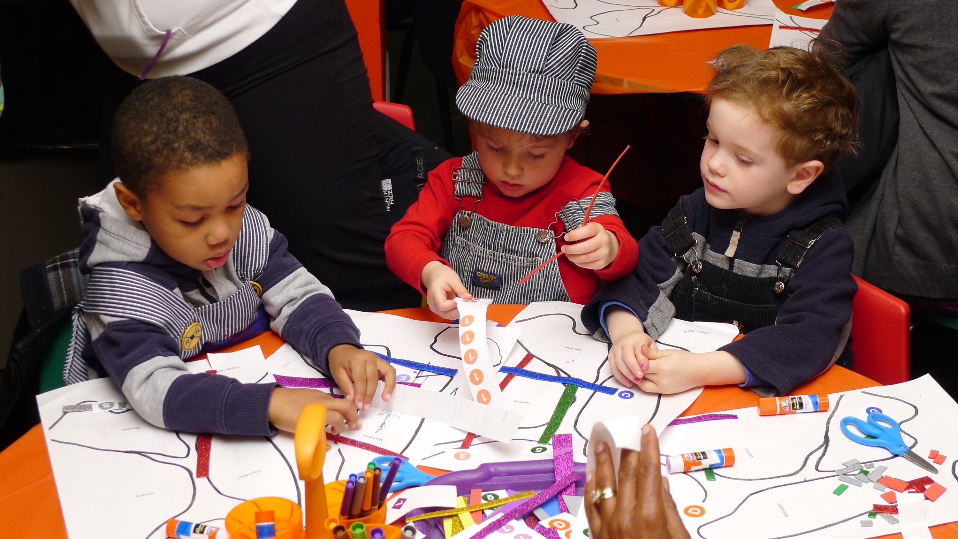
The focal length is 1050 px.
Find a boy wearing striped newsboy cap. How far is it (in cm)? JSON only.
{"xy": [515, 183], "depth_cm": 160.6}
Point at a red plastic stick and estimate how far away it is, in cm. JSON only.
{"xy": [583, 218], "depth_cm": 160.0}
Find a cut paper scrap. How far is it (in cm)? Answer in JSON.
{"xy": [451, 412], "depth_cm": 129.7}
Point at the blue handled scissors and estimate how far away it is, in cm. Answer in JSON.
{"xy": [883, 436], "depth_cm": 125.0}
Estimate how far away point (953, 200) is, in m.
1.66
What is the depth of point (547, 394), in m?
1.34
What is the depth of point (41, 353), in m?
1.39
